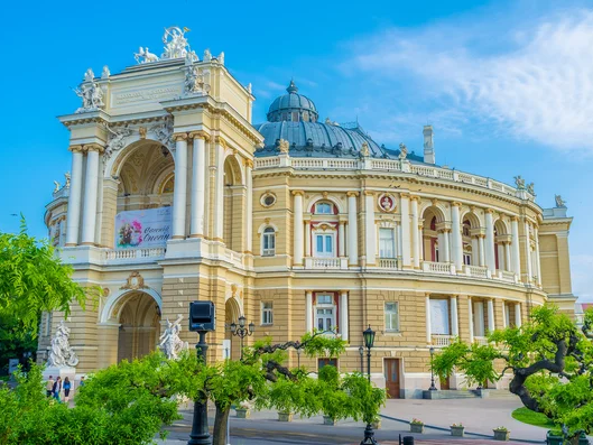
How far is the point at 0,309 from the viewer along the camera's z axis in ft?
39.8

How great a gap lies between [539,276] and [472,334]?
1316cm

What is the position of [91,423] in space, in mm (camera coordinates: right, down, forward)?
(-3693, 3613, 12309)

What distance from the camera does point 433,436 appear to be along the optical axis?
26874mm

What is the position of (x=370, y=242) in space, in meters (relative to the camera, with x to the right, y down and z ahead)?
(5.06, 1.38, 47.01)

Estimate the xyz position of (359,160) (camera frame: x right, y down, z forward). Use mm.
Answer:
(4387, -4311, 48066)

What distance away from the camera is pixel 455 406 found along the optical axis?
39.3 meters

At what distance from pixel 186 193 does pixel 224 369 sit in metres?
24.5

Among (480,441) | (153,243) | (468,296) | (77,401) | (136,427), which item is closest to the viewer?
(136,427)

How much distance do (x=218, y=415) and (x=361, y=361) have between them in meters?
27.1

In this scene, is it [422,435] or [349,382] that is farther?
[422,435]

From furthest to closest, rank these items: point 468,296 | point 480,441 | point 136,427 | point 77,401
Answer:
point 468,296 → point 480,441 → point 77,401 → point 136,427

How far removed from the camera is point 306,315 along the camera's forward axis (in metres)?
46.1

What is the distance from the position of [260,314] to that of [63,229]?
18.6 metres

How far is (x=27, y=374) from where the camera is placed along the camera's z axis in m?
14.6

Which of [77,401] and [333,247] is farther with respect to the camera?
[333,247]

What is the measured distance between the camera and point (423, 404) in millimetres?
40733

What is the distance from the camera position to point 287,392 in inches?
659

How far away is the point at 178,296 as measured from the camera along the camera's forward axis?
1512 inches

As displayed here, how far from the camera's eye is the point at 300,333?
150ft

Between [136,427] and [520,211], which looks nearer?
[136,427]

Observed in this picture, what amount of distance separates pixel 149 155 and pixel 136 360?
3053cm

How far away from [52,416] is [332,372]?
9.14 m
